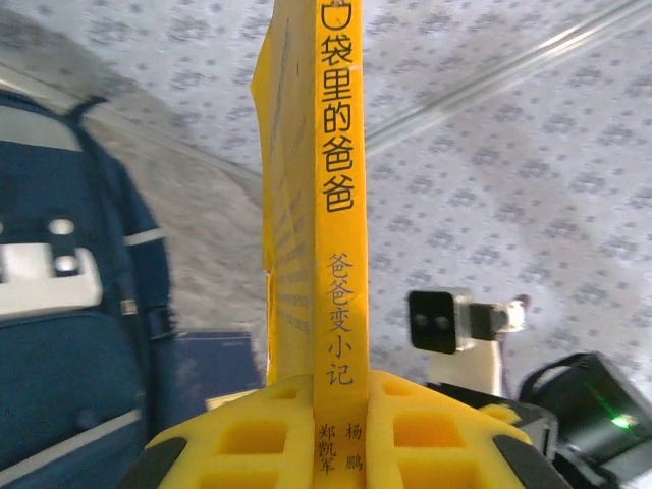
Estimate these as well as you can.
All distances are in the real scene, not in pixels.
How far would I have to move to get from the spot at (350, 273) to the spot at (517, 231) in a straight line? Approximately 70.8 centimetres.
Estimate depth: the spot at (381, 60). 62.8 centimetres.
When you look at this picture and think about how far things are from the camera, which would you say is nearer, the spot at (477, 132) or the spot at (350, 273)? I'd say the spot at (350, 273).
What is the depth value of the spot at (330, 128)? 7.7 centimetres.
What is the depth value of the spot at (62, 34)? It's 43.7 centimetres away.
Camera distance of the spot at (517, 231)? Close to 70.3 centimetres.
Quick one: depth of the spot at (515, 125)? I'd estimate 72.0 centimetres.
